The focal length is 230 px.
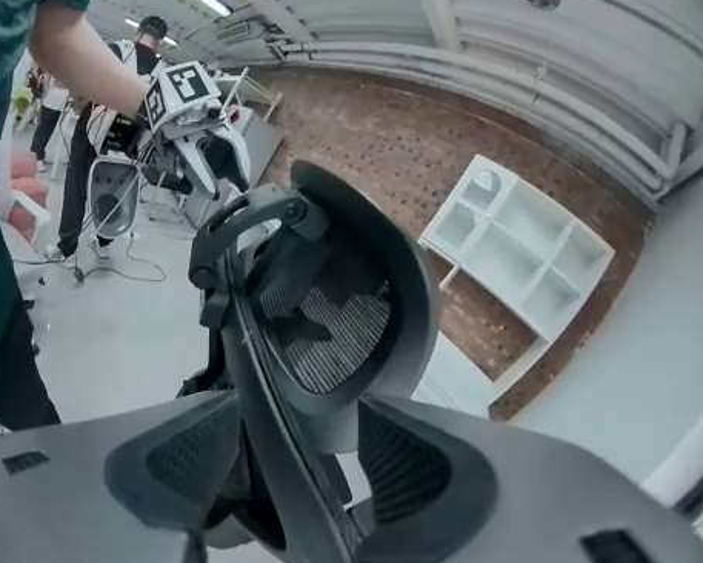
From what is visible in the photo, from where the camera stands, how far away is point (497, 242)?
4.854 ft

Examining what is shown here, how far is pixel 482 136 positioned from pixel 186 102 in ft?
6.806

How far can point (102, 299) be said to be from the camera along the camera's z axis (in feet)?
2.851

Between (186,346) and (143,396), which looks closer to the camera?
(143,396)

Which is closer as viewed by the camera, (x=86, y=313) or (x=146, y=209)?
(x=86, y=313)

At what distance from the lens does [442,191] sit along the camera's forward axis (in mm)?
1746

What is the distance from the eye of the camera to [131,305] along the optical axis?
1.006m

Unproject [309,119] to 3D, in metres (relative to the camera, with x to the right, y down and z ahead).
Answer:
(-0.402, -1.874, 2.328)

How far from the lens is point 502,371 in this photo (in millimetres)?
1507

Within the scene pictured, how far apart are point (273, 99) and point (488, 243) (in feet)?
9.896

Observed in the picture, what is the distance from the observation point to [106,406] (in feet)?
1.871

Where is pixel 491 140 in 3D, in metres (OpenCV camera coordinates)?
(1.122, -1.057, 1.571)

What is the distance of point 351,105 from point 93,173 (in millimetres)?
2337

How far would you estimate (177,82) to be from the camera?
0.190m

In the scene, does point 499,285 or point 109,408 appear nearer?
point 109,408

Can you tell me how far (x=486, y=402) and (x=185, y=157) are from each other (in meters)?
1.720

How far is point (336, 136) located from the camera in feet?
7.128

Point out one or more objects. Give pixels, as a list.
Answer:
- backrest (334, 302)
